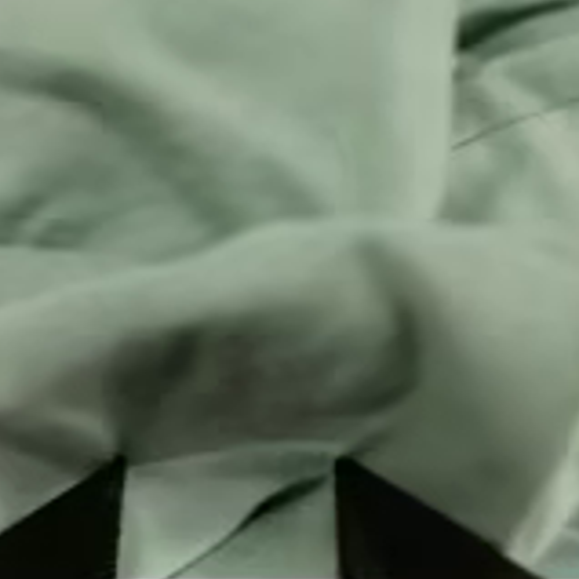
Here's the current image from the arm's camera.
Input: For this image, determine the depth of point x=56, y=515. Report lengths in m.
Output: 0.152 m
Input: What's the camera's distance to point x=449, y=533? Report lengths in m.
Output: 0.151 m
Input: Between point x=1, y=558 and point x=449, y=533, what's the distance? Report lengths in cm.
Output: 7.8 cm
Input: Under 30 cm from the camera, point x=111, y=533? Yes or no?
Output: yes
